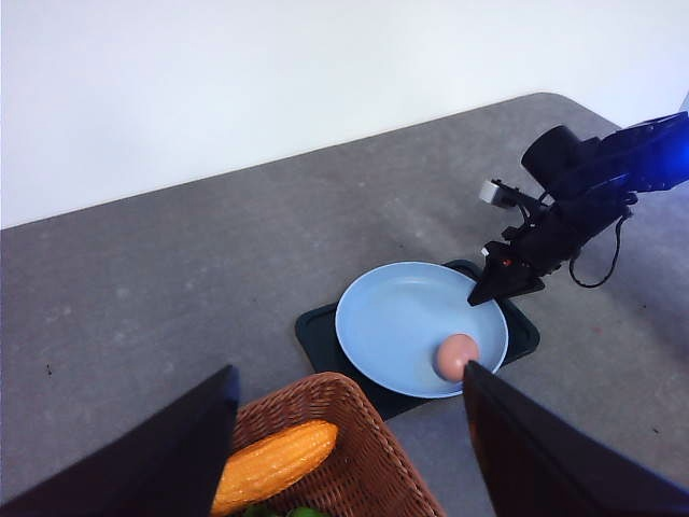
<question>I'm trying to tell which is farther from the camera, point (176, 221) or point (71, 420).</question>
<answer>Point (176, 221)</answer>
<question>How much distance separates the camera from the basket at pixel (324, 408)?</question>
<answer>Around 493 mm</answer>
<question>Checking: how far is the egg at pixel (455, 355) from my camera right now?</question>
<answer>Around 559 mm</answer>
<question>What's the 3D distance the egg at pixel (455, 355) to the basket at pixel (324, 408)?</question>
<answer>Around 164 mm</answer>
